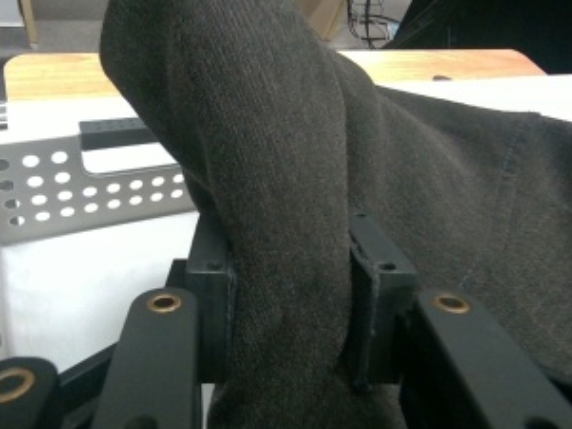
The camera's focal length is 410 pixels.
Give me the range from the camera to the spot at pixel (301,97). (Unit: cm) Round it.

8

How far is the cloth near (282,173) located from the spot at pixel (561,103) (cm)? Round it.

69

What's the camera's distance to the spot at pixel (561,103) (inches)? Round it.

25

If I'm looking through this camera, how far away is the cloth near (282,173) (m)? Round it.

0.08

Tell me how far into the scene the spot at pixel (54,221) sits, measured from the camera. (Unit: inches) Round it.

10

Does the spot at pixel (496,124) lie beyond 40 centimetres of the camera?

No.

